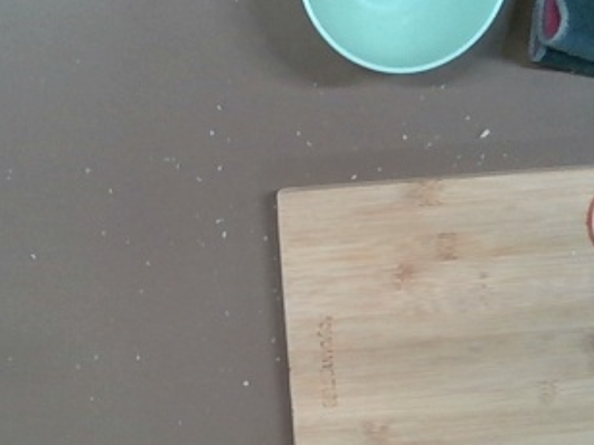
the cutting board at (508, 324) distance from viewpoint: 51 cm.
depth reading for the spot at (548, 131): 50 cm.
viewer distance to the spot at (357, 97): 49 cm.
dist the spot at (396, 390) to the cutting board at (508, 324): 9 cm.
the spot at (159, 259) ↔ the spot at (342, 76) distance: 17 cm.
